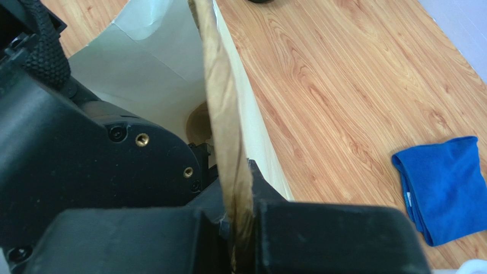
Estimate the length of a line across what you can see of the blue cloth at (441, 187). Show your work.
Actual span ≈ 16.4 cm
Edges: (433, 144), (452, 239)
Span in pixels = sqrt((452 - 433)^2 + (239 - 144)^2) = 97 px
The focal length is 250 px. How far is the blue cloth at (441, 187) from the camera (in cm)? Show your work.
Distance from the camera = focal length * actual span / span in pixels = 250 * 16.4 / 97 = 42.3 cm
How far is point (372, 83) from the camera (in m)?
0.484
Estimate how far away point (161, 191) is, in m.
0.107
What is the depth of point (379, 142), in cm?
45.9
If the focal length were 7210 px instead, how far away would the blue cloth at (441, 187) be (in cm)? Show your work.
Distance from the camera = focal length * actual span / span in pixels = 7210 * 16.4 / 97 = 1219.0 cm
